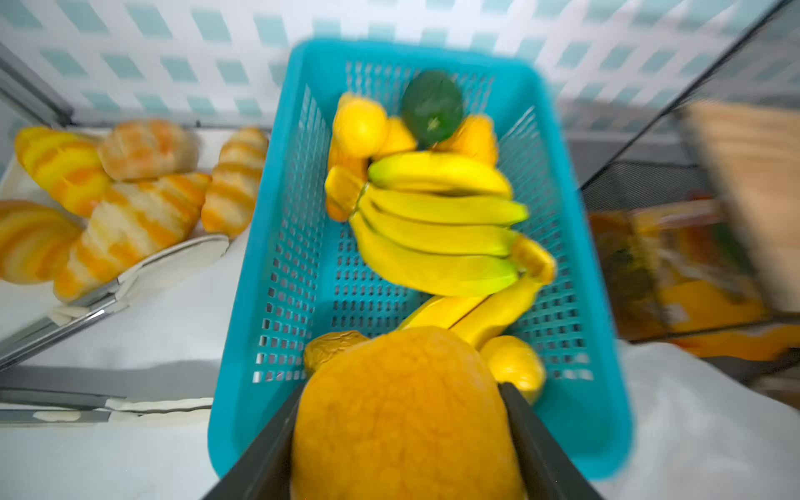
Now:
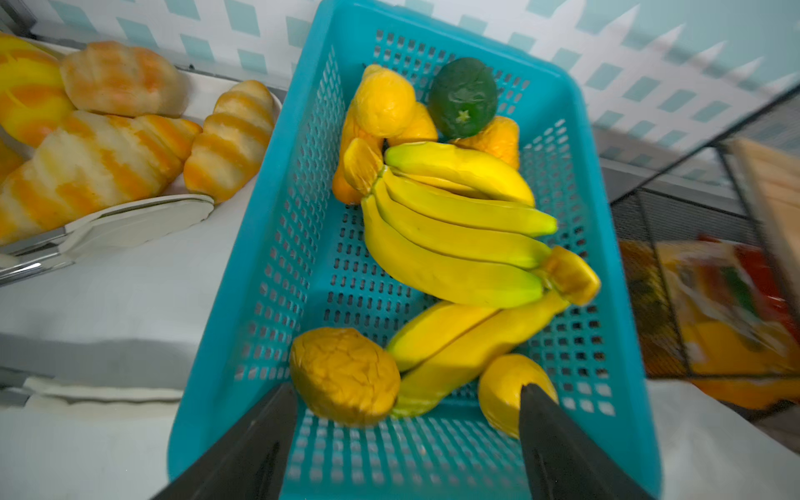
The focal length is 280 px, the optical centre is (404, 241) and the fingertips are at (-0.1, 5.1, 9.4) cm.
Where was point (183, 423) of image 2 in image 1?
[215, 420]
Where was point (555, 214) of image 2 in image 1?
[531, 199]
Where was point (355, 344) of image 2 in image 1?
[356, 343]
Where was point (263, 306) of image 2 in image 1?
[271, 321]
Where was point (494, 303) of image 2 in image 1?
[477, 291]
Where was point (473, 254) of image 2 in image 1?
[454, 249]
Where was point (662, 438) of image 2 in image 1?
[639, 398]
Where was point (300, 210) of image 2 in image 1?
[295, 236]
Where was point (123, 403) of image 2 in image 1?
[177, 411]
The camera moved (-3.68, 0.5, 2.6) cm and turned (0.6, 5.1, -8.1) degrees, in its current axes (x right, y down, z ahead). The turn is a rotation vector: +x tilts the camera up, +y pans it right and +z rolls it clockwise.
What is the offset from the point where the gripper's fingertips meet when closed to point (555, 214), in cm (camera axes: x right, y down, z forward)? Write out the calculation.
Match in image 1: (531, 199)
Lens distortion: small
Corrected for the turn = (531, 199) rotated by (-0.6, -5.1, 8.1) degrees = (506, 219)
Disparity in x = 506 - 555 = -49 px
Pixels from centre = 506 - 404 = 102 px
Depth = (focal length * move right - pixels from centre * move ahead) / disparity = (280 * (-3.68) - 102 * 2.6) / (-49) = (-1030.4 - 265.2) / (-49) = -1295.6 / (-49) = 26.4 cm
Right of the camera ~ 14.1 cm
Down from the camera ~ -2.4 cm
Offset = (right, down, depth) - fingertips = (14.1, -2.4, 26.4) - (-0.1, 5.1, 9.4) = (14.2, -7.5, 17.0) cm
If I closed now, would that point be between the fingertips? no
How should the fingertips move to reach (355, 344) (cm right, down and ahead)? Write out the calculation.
Match in image 1: (356, 343)
Lens distortion: small
Corrected for the turn = (356, 343) rotated by (-0.6, -5.1, 8.1) degrees = (315, 339)
Disparity in x = 315 - 355 = -40 px
Pixels from centre = 315 - 404 = -89 px
Depth = (focal length * move right - pixels from centre * move ahead) / disparity = (280 * (-3.68) - (-89) * 2.6) / (-40) = (-1030.4 - (-231.4)) / (-40) = -799 / (-40) = 20.0 cm
Right of the camera ~ -3.5 cm
Down from the camera ~ 6.9 cm
Offset = (right, down, depth) - fingertips = (-3.5, 6.9, 20.0) - (-0.1, 5.1, 9.4) = (-3.4, 1.8, 10.6) cm
If I closed now, would that point be between the fingertips? no
